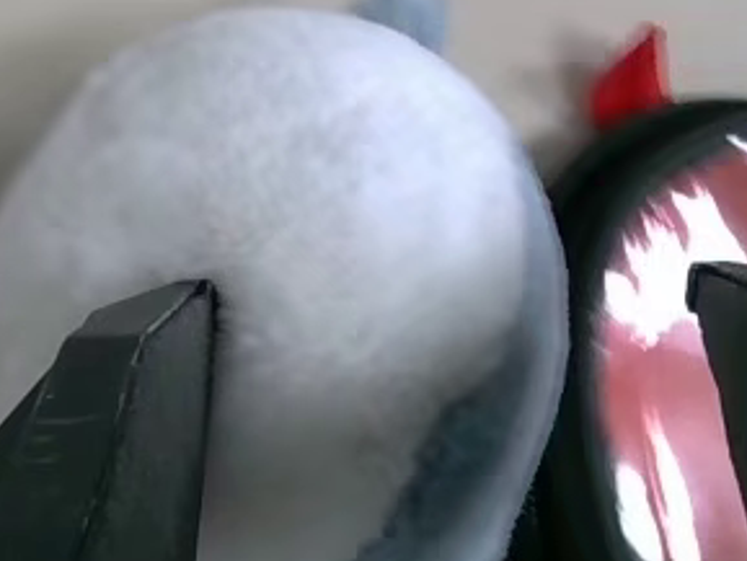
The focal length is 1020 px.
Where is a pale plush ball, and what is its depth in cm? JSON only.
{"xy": [270, 316], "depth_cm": 9.9}
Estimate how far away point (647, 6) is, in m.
0.263
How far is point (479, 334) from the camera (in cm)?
10.3
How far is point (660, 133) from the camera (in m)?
0.214
